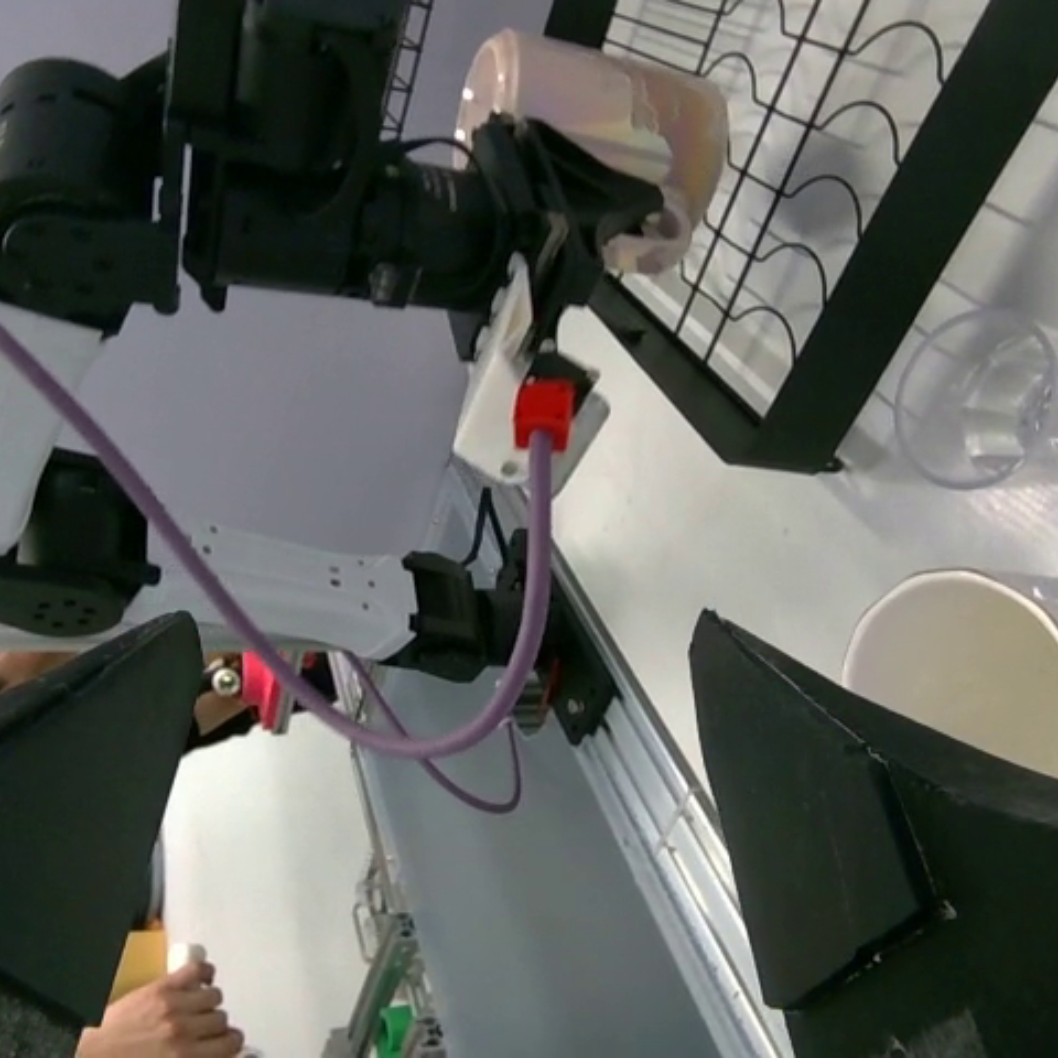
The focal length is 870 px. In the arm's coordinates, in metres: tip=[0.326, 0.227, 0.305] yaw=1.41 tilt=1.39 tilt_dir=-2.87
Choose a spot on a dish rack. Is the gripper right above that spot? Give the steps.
Dish rack: at (880, 111)
Where the gripper would land: right of the picture
Offset right in the picture ≈ -0.122 m
Offset up in the picture ≈ 0.280 m
Picture right, in the arm's axes = (cos(yaw), sin(yaw)) = (cos(1.41), sin(1.41)) = (0.160, 0.987)
Picture up, in the arm's axes = (-sin(yaw), cos(yaw)) = (-0.987, 0.160)
Move = offset right × picture right + offset up × picture up = -0.122 × (0.160, 0.987) + 0.280 × (-0.987, 0.160) = (-0.296, -0.076) m
Target = tip + move = (0.326, 0.227) + (-0.296, -0.076) = (0.030, 0.151) m
Length of the move = √((-0.296)² + (-0.076)²) = 0.306 m
Lined up (within 0.02 m)? 0.306 ≥ 0.02, so no
